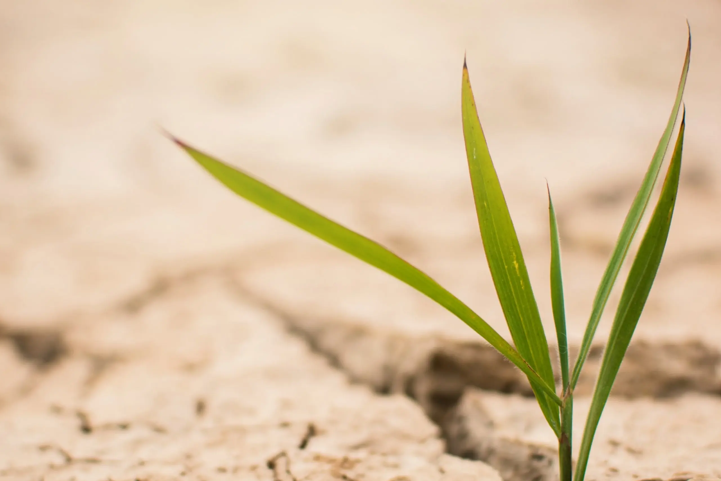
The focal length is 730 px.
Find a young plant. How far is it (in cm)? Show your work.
Pixel: (521, 287)
Opposite edges: (176, 139), (625, 347)
Span in the image = sqrt((625 - 176)^2 + (347 - 139)^2) = 495 px
Physical span ≈ 10.5 cm
Depth = focal length * physical span / span in the image = 730 * 10.5 / 495 = 15.5 cm
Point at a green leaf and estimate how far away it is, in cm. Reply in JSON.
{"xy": [632, 301], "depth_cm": 15.7}
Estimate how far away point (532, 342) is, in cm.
15.8
